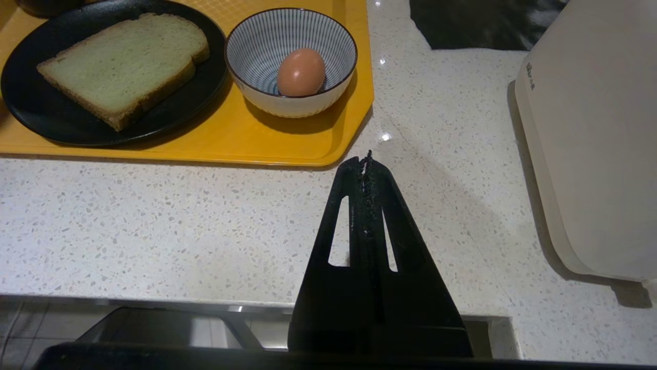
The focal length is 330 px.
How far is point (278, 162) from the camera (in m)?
0.290
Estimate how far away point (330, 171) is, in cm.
30.2
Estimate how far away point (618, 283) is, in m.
0.275
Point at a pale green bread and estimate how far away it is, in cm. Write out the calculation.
Pixel: (126, 65)
Opposite edges: (73, 100), (199, 28)
Span in the image = sqrt((199 - 73)^2 + (100 - 28)^2) = 145 px
Actual span ≈ 13.6 cm
Distance from the camera = focal length * actual span / span in the image = 330 * 13.6 / 145 = 31.0 cm
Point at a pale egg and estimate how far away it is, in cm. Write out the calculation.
Pixel: (301, 72)
Opposite edges: (278, 72), (325, 72)
Span in the image = 325 - 278 = 47 px
Actual span ≈ 4.3 cm
Distance from the camera = focal length * actual span / span in the image = 330 * 4.3 / 47 = 30.2 cm
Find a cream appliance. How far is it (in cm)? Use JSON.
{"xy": [596, 153], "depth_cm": 22.5}
